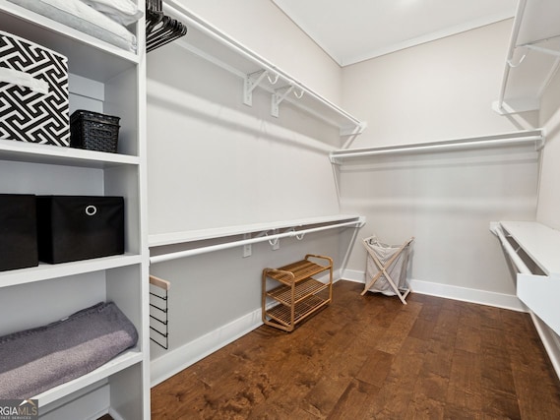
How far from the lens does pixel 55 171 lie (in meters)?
1.09

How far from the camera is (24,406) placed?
0.82 metres

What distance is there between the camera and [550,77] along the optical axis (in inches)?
71.2

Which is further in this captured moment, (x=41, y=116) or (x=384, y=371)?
(x=384, y=371)

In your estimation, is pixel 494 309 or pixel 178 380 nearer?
pixel 178 380

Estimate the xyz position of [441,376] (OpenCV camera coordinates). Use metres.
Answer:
(0.90, 0.93, 1.46)

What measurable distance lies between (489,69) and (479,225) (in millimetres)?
1418

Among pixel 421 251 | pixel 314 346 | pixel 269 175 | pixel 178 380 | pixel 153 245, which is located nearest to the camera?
pixel 153 245

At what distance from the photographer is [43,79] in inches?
32.9

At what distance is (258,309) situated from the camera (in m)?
2.07

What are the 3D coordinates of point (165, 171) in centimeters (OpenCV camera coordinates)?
(-61, -21, 149)

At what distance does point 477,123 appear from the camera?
241cm

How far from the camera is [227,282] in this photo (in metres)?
1.85

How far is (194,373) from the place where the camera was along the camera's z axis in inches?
60.0

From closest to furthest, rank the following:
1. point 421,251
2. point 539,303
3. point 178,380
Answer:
point 539,303
point 178,380
point 421,251

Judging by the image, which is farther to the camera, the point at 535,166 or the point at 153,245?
the point at 535,166

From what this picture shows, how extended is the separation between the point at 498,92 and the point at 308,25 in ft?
5.95

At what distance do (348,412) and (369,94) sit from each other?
294cm

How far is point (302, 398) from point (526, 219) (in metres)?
2.37

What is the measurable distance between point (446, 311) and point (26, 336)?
270 cm

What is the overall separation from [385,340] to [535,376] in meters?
0.79

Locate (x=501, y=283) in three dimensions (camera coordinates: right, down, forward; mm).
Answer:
(1990, 662, 2332)

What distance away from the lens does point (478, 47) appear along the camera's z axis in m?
2.39
